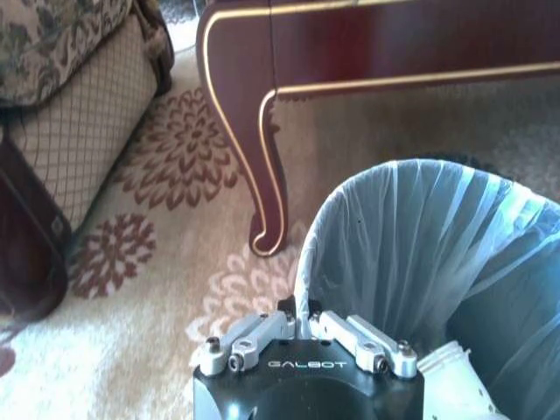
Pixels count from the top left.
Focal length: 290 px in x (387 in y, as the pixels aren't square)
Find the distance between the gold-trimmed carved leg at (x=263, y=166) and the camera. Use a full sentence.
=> The camera sees the gold-trimmed carved leg at (x=263, y=166) at a depth of 0.565 meters.
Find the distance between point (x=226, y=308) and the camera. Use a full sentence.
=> The camera sees point (x=226, y=308) at a depth of 0.626 meters.
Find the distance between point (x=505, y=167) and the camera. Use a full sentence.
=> The camera sees point (x=505, y=167) at a depth of 0.803 meters.
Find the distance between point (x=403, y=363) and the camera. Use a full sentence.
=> The camera sees point (x=403, y=363) at a depth of 0.125 meters.
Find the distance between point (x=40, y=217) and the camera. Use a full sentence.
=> The camera sees point (x=40, y=217) at a depth of 0.616 meters.
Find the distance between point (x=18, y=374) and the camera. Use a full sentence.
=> The camera sees point (x=18, y=374) at a depth of 0.571 meters.
